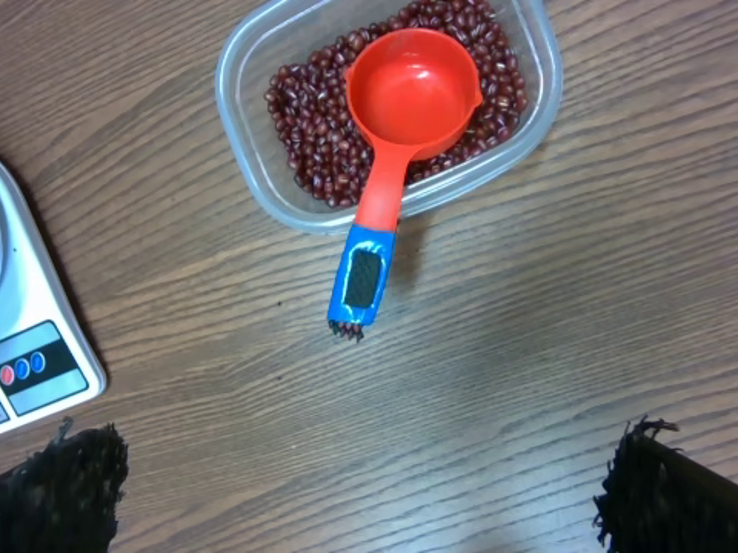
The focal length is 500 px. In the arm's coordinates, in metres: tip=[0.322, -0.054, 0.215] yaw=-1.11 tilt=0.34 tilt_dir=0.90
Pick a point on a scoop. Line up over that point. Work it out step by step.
Scoop: at (412, 76)
Where the gripper would land: (427, 288)
Error right in the image ≈ -0.008 m
Error up in the image ≈ 0.120 m
Image right, in the arm's axes = (cos(yaw), sin(yaw)) = (cos(-1.11), sin(-1.11)) = (0.445, -0.896)
Image up, in the arm's axes = (-sin(yaw), cos(yaw)) = (0.896, 0.445)
Move = error right × image right + error up × image up = -0.008 × (0.445, -0.896) + 0.120 × (0.896, 0.445) = (0.104, 0.061) m
New position = tip + move = (0.322, -0.054) + (0.104, 0.061) = (0.426, 0.007) m
Distance to move = √(0.104² + 0.061²) = 0.121 m
Lined up already (within 0.02 m)? 0.121 ≥ 0.02, so no
